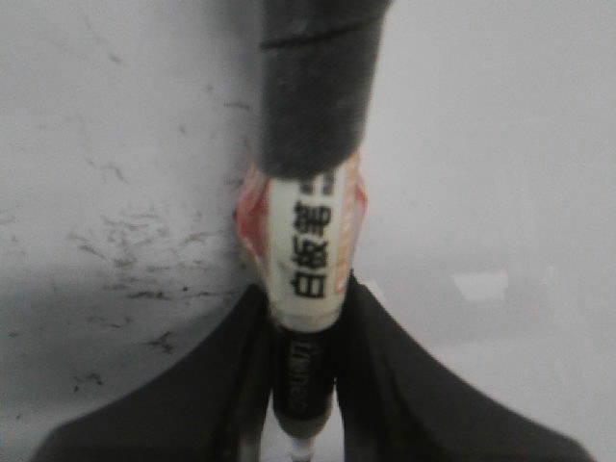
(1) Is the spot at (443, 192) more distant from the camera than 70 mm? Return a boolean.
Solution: true
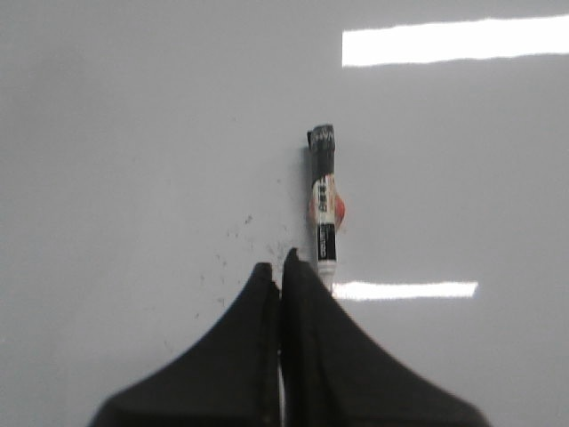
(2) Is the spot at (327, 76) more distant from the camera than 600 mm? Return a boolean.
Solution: false
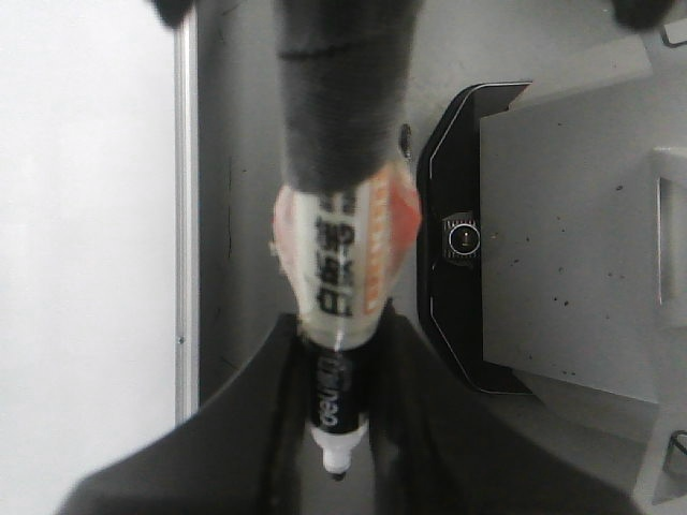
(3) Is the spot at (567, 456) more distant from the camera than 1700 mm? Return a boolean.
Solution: false
